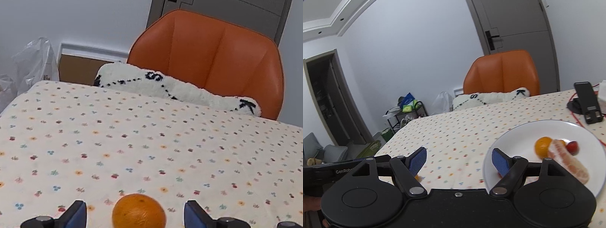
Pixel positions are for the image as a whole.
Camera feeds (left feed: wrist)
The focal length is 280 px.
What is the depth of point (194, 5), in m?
1.493
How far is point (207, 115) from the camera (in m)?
0.482
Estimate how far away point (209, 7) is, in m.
1.503
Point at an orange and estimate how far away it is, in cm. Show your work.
Position in the image: (139, 219)
Endpoints: (111, 220), (166, 220)
Apparent span = 166 - 111 = 55 px
Physical span: about 4.1 cm
Distance = focal length * physical span / apparent span = 280 * 4.1 / 55 = 20.9 cm
